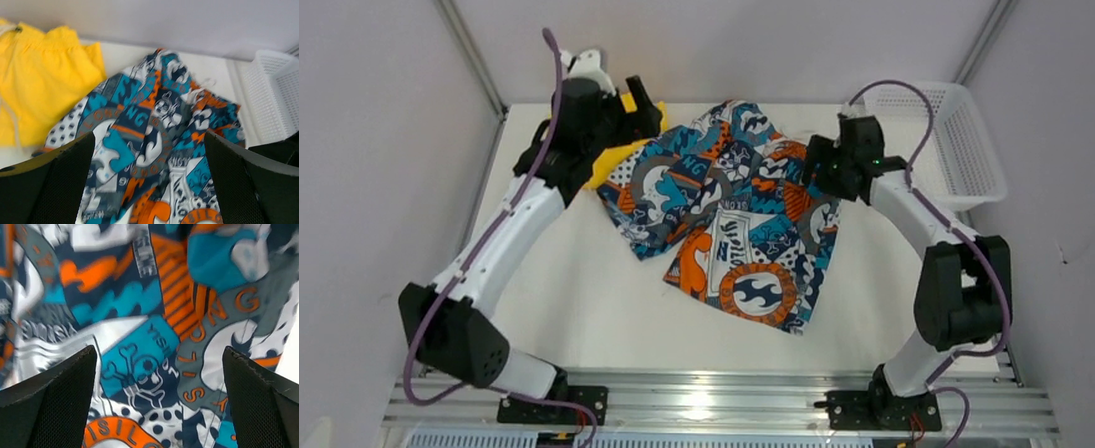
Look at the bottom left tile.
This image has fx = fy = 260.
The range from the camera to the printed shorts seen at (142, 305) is twenty-eight centimetres.
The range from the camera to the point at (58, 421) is nine centimetres.
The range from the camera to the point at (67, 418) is ten centimetres.
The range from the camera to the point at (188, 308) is twenty-seven centimetres.
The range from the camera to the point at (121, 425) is thirty-two centimetres.
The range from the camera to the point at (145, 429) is thirty-one centimetres.
